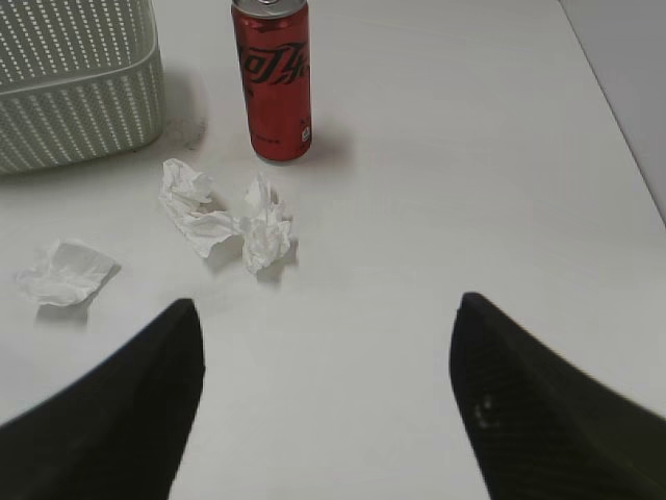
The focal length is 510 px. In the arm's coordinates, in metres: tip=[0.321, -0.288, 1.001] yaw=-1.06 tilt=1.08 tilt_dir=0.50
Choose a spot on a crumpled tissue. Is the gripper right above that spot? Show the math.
Crumpled tissue: at (63, 272)
Where the gripper would land: below the image
Gap right in the image ≈ -0.192 m
Gap up in the image ≈ 0.161 m
Image right, in the arm's axes = (cos(yaw), sin(yaw)) = (cos(-1.06), sin(-1.06)) = (0.489, -0.872)
Image up, in the arm's axes = (-sin(yaw), cos(yaw)) = (0.872, 0.489)
Move = gap right * image right + gap up * image up = -0.192 * (0.489, -0.872) + 0.161 * (0.872, 0.489) = (0.047, 0.246) m
Target = tip + move = (0.321, -0.288) + (0.047, 0.246) = (0.368, -0.042) m
Length of the move = sqrt(0.047^2 + 0.246^2) = 0.250 m
Lined up (within 0.02 m)? 0.250 >= 0.02, so no
